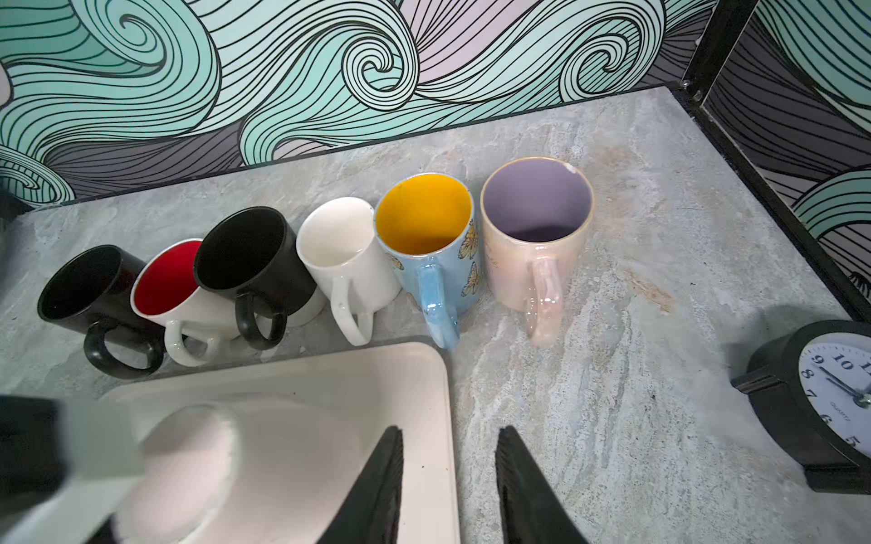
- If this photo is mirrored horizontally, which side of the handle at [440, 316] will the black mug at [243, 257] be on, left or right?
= right
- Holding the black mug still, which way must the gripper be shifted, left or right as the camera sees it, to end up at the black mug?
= left
